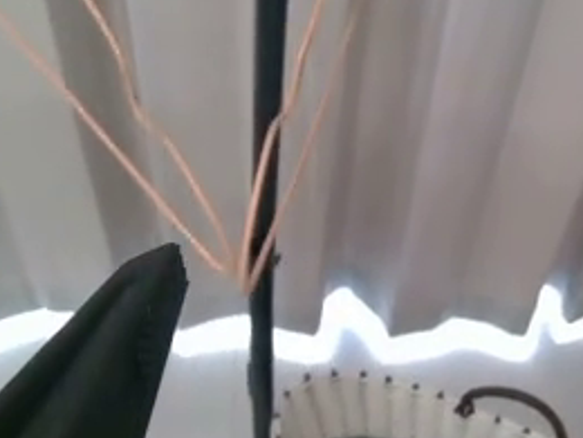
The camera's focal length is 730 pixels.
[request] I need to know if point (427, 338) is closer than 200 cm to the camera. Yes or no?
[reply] Yes
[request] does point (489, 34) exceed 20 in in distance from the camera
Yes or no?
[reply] Yes
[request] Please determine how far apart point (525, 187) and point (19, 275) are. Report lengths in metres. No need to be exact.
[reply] About 0.87 m
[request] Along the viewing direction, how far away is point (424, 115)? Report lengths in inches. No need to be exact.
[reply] About 42 in
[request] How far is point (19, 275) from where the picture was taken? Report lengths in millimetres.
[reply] About 1324 mm
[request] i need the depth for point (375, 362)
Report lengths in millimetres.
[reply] About 1386 mm
